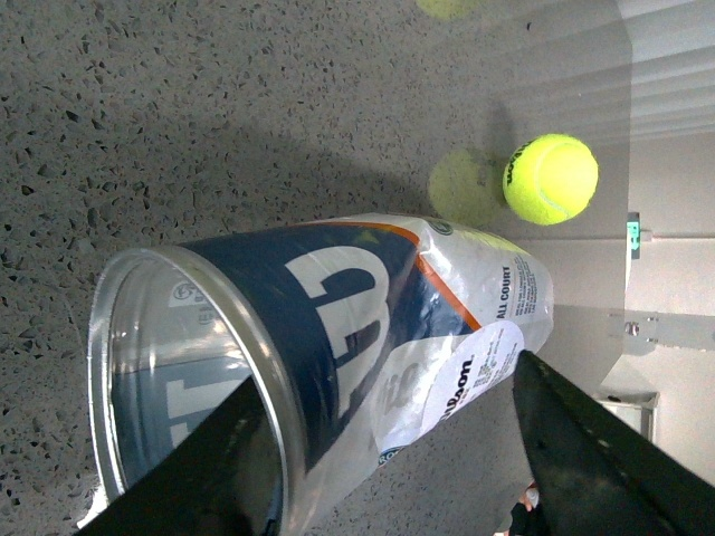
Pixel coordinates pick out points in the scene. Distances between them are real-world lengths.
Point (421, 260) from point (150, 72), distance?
About 9.6 cm.
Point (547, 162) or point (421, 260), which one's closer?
Point (421, 260).
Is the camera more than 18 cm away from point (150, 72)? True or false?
False.
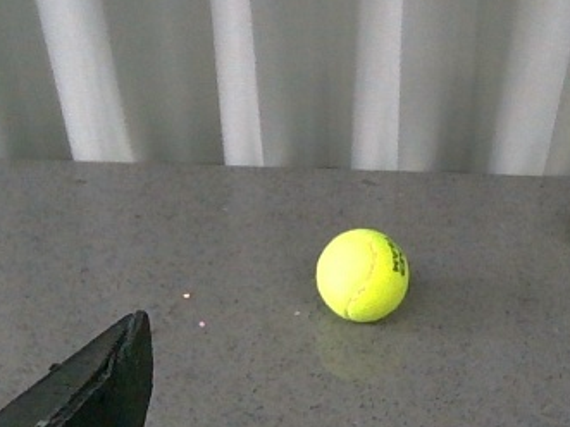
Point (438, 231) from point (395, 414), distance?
About 21.8 cm.
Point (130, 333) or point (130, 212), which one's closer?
Point (130, 333).
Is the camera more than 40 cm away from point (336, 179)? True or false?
True.
